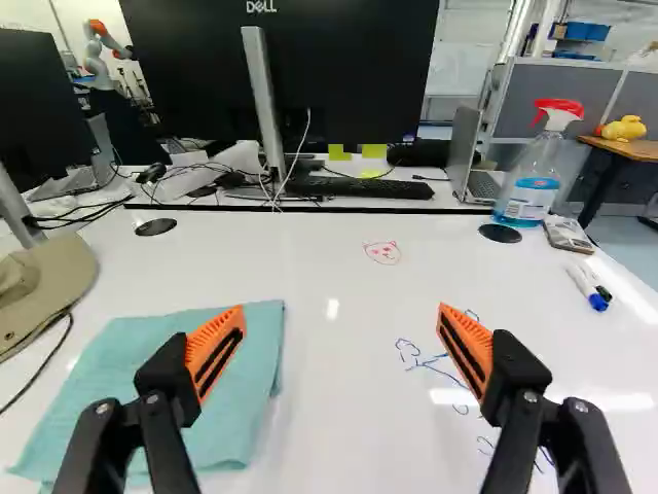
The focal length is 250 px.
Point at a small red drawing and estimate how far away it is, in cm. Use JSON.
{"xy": [382, 252], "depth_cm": 51.4}
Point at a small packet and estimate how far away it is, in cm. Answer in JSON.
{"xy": [568, 235], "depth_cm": 54.8}
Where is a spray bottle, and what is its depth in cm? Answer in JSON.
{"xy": [534, 171], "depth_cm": 53.9}
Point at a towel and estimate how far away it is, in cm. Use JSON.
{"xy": [239, 401], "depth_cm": 25.9}
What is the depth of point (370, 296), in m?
0.41
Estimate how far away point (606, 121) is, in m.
2.13
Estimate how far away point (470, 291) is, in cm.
41.9
